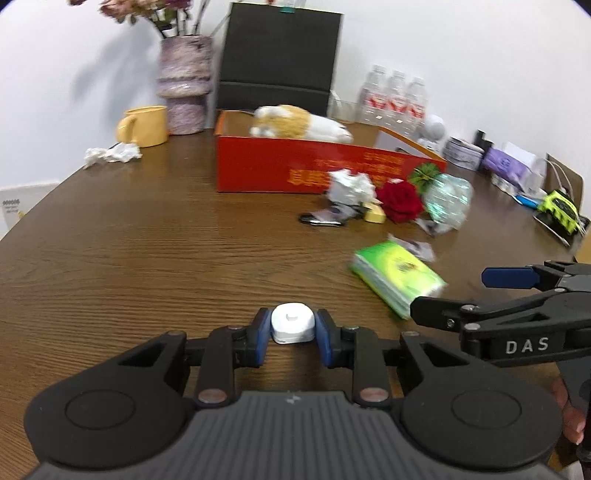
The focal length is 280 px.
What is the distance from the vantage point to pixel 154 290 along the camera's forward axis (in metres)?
0.180

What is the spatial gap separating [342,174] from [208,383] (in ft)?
0.838

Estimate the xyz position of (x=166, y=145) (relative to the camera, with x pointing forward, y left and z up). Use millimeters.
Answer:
(488, 259, 205)

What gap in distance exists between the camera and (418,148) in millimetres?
421

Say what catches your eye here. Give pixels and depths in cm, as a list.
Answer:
- plush toy (299, 124): 31.3 cm
- red cardboard box (296, 166): 31.8 cm
- yellow mug (146, 126): 45.1 cm

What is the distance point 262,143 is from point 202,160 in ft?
0.586

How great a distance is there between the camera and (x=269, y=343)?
15.9 centimetres

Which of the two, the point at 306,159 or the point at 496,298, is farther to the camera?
the point at 306,159

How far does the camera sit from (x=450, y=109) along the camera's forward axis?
69.3cm

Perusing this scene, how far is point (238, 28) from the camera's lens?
0.447 meters

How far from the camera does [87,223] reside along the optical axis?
0.783 ft

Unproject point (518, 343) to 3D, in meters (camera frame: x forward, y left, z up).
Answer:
(0.079, -0.091, -0.039)

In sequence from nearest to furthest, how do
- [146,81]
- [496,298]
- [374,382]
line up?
[374,382], [496,298], [146,81]

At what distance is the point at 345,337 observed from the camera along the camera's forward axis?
10.6cm

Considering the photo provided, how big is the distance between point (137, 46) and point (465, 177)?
94.7 centimetres

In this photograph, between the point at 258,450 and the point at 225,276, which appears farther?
the point at 225,276

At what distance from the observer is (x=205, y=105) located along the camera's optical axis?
1.924 ft

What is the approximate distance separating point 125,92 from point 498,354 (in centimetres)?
86.9
